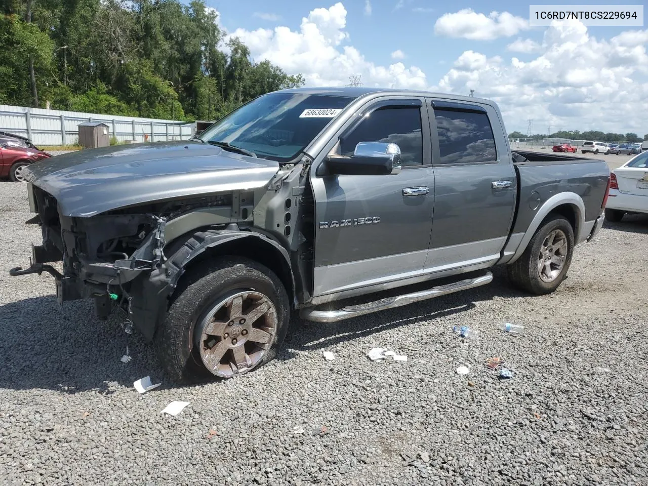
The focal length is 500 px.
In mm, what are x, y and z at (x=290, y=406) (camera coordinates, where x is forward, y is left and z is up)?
(3250, 218, -1058)

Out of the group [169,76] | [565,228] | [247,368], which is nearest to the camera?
[247,368]

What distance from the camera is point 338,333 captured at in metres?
4.42

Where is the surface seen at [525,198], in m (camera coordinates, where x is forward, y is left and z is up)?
(4.98, -1.99, 0.44)

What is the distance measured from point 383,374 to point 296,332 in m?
0.96

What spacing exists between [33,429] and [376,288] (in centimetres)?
254

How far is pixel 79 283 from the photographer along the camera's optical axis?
3.13 m

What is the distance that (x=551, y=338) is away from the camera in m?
4.50

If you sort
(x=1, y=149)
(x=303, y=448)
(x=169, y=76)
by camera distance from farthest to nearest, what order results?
(x=169, y=76)
(x=1, y=149)
(x=303, y=448)

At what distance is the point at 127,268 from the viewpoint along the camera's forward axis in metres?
2.90

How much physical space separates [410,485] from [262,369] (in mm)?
1431

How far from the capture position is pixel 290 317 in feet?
15.5

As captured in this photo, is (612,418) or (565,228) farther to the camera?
(565,228)

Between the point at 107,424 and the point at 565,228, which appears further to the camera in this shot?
the point at 565,228

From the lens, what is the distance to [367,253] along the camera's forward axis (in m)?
3.93

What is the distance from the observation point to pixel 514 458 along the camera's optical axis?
2842 mm

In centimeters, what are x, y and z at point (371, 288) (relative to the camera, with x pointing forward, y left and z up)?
(410, -39, -37)

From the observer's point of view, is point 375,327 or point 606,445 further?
point 375,327

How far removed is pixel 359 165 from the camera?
3.44 meters

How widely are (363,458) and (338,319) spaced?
1.16 m

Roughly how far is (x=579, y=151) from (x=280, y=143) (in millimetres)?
75995

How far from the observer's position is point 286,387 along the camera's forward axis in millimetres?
3475

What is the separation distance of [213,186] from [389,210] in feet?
4.76
